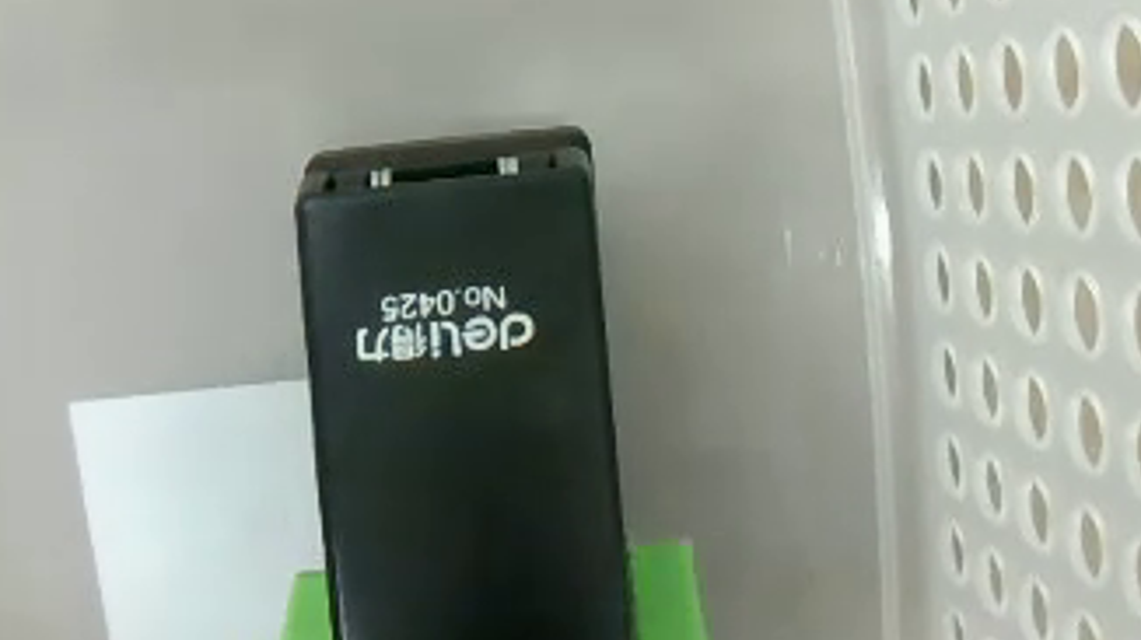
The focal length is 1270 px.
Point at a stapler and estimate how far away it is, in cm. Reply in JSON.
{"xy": [467, 547], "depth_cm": 11.2}
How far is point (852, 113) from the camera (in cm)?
15.8
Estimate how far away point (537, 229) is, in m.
0.11
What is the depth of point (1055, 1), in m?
0.11
